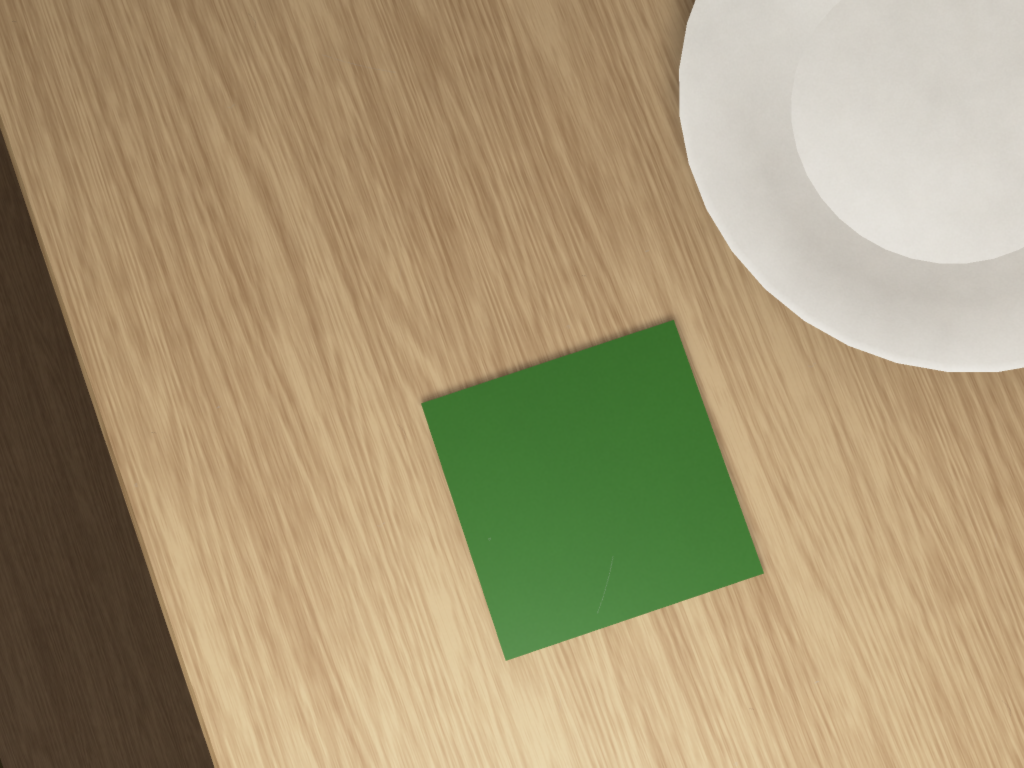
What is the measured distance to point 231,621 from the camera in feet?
1.879

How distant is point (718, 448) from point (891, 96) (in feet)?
0.470

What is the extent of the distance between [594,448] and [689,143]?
0.111 m

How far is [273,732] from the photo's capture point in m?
0.567

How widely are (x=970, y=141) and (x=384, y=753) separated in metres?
0.300

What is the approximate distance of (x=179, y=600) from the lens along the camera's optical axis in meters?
0.574

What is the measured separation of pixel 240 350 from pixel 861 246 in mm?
224

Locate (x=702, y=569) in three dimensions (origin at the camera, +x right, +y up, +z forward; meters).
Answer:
(0.066, -0.064, 0.572)

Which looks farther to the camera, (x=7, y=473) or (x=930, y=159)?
(x=7, y=473)

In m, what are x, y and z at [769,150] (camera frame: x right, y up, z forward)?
(0.092, 0.083, 0.589)

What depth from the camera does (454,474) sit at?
57.8cm

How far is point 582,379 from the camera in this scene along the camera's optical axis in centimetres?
58.2

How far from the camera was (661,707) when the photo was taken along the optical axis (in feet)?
1.862

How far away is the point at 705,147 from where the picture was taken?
22.67 inches

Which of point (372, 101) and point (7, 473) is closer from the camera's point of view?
point (372, 101)

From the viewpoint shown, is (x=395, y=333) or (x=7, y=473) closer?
(x=395, y=333)

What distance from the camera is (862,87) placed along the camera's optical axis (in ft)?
1.958

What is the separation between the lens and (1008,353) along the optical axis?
1.848ft

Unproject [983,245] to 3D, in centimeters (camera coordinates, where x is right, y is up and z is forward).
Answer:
(16.8, 4.9, 58.8)

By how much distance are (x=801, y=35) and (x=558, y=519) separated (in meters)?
0.196

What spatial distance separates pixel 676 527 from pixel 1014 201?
16.9 cm
